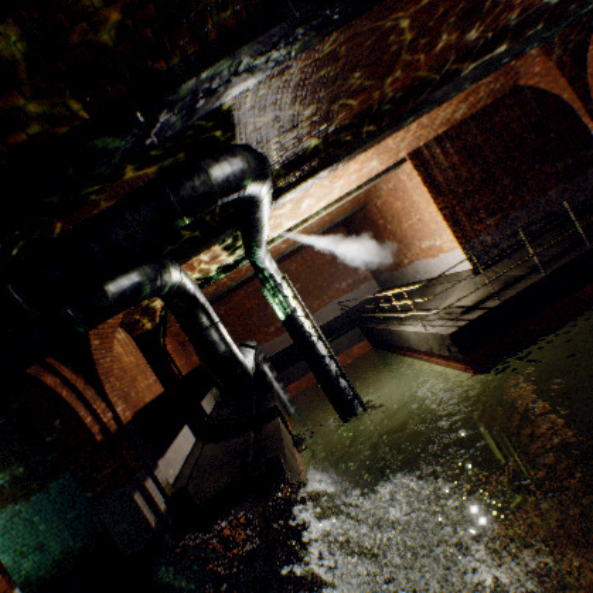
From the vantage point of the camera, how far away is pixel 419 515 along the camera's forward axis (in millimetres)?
13621

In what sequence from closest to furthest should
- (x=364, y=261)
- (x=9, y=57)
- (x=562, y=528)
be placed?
(x=9, y=57)
(x=562, y=528)
(x=364, y=261)

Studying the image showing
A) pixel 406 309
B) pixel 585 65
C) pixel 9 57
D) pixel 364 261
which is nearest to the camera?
pixel 9 57

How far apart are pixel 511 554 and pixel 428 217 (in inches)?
366

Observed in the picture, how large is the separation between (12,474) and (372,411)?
631 inches

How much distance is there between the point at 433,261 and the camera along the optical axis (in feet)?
51.5

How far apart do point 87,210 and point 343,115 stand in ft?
13.8

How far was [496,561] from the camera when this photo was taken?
10.4 meters

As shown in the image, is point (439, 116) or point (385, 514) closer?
point (439, 116)

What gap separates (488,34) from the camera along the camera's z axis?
7.89 m

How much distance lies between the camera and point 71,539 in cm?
770

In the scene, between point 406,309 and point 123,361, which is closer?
point 123,361

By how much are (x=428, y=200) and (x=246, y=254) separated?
5.61 metres

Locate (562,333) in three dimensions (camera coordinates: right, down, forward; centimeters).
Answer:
(598, 90, 1069)

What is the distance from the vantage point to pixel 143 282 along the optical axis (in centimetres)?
578

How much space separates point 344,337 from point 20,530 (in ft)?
50.2

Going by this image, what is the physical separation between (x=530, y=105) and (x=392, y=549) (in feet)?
43.0

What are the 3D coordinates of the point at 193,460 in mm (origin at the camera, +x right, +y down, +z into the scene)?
(-2555, 4055, 10626)

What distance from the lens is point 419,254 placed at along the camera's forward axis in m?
16.5

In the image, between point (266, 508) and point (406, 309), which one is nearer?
point (266, 508)

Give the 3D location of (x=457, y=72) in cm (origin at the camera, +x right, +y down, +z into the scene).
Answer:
(272, -378, 841)

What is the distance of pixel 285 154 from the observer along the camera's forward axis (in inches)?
290

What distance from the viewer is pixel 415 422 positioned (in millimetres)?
19177
